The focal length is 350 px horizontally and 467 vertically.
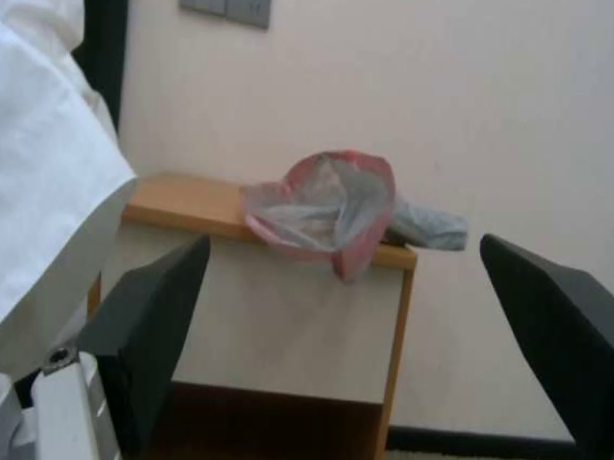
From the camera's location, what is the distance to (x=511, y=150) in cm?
78.7

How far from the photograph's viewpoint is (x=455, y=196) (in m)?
0.786

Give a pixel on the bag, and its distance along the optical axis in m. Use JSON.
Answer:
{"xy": [326, 203], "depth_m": 0.461}

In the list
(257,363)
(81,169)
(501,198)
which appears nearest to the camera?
(81,169)

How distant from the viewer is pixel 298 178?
573 millimetres

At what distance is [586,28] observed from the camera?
2.522 ft

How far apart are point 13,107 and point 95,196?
4.1cm

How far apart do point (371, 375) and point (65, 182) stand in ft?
1.290

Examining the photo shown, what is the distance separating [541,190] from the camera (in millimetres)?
807

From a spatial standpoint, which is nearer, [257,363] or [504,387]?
[257,363]

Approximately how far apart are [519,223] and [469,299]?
178mm

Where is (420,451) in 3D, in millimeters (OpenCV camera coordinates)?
(278, 407, 841)

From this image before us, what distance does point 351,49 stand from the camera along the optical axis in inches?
28.42

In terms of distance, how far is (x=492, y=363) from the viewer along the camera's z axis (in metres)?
0.851

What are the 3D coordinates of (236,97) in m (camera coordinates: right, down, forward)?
(-0.141, -0.199, 0.709)

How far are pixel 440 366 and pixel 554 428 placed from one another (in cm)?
36.5

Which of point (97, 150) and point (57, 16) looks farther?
point (57, 16)

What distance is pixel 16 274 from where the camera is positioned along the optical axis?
0.144 metres
